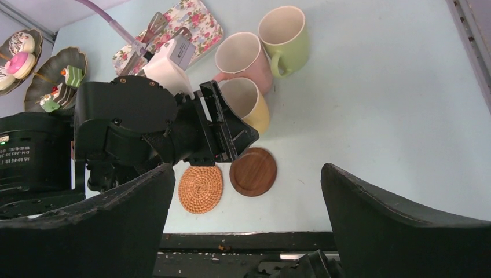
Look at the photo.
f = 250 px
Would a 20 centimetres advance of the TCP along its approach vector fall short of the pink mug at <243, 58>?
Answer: Yes.
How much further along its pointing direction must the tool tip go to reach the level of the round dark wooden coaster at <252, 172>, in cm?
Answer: 16.1 centimetres.
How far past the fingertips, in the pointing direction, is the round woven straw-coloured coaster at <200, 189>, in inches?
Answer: 5.9 inches.
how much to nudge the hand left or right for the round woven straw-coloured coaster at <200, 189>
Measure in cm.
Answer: Left by 9.0 centimetres.
